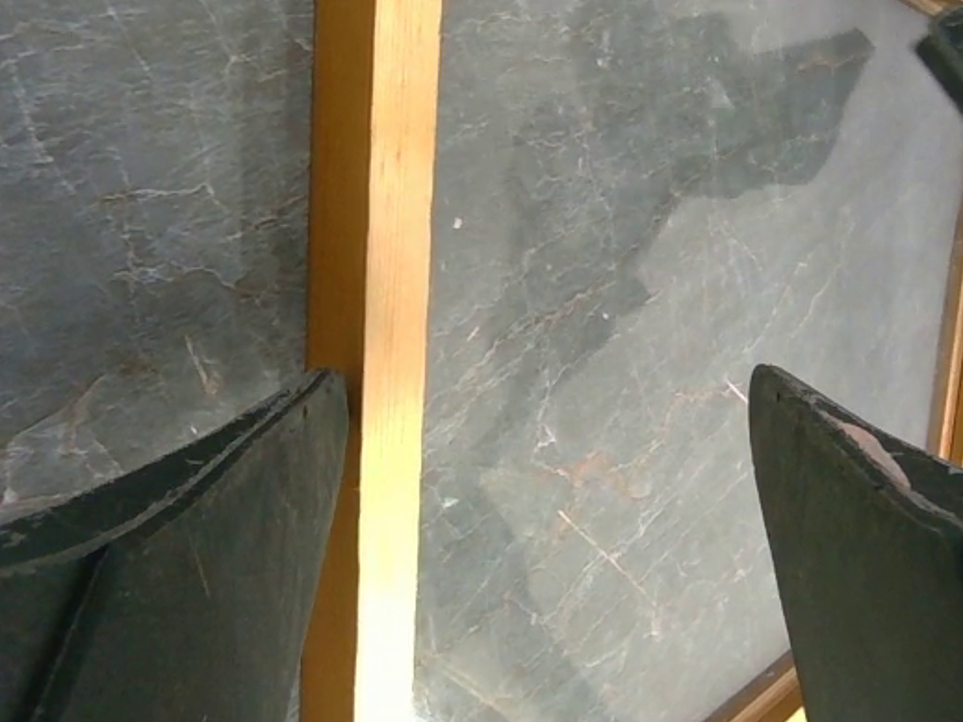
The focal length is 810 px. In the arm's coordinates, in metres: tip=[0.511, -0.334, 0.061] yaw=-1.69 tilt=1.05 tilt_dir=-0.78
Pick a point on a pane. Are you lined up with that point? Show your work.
Pane: at (702, 134)
Where the gripper would land, going straight down: (398, 353)
Gap right in the image ≈ 0.119 m
Gap up in the image ≈ 0.052 m
Image right, in the arm's axes = (cos(yaw), sin(yaw)) = (cos(-1.69), sin(-1.69)) = (-0.119, -0.993)
Image up, in the arm's axes = (-sin(yaw), cos(yaw)) = (0.993, -0.119)
Move = gap right · image right + gap up · image up = 0.119 · (-0.119, -0.993) + 0.052 · (0.993, -0.119) = (0.037, -0.124) m
New position = tip + move = (0.511, -0.334) + (0.037, -0.124) = (0.548, -0.458) m
Length of the move = √(0.037² + (-0.124)²) = 0.129 m
Lined up (within 0.02 m)? 0.129 ≥ 0.02, so no
